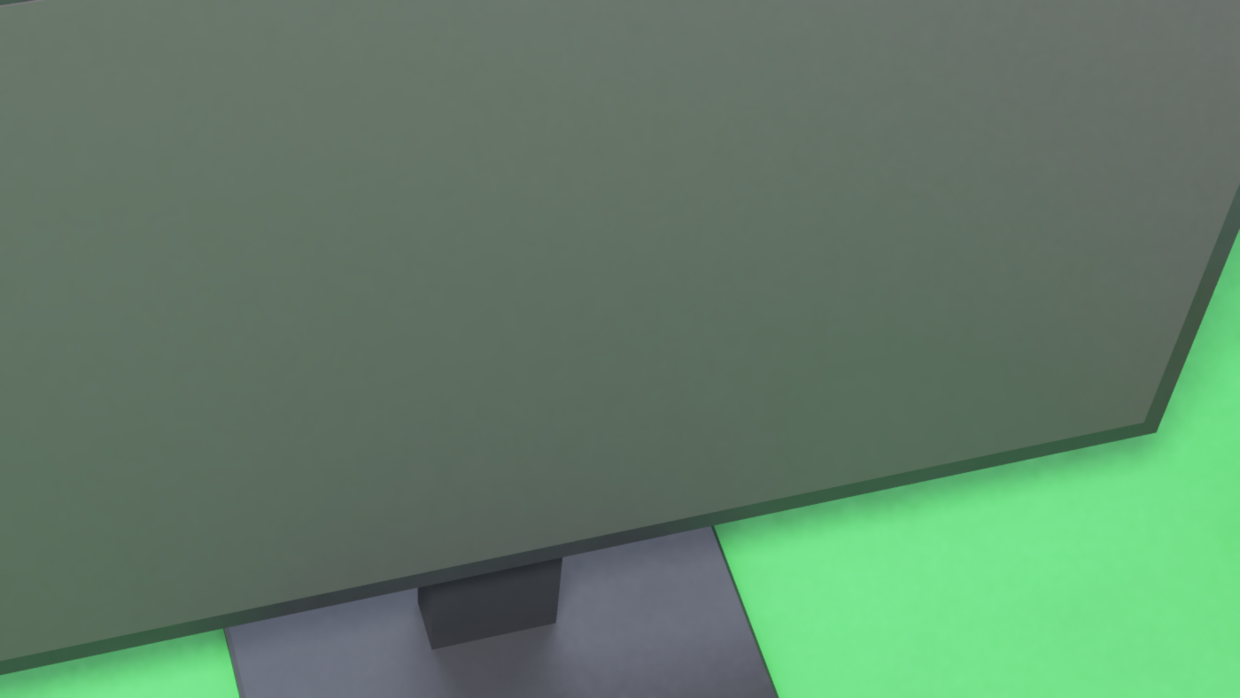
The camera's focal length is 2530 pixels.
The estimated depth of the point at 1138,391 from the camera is 42 in.
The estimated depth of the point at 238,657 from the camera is 42 in.
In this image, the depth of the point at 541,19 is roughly 31 in.
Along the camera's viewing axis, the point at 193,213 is 31 in out.
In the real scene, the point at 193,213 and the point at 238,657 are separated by 12 in, point to point.
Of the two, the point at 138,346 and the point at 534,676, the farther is the point at 534,676.
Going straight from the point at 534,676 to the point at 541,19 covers 15 in.
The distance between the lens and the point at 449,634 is 42 in.
